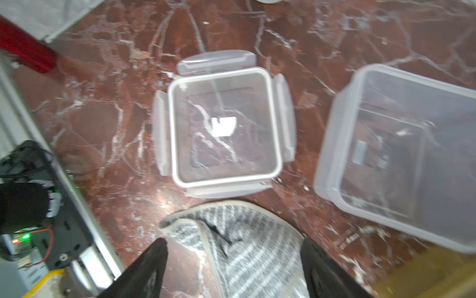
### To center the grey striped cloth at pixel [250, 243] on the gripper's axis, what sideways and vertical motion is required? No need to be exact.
right: 1 inch, then down: 5 inches

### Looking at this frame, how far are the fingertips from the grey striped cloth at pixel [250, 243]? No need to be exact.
6 inches

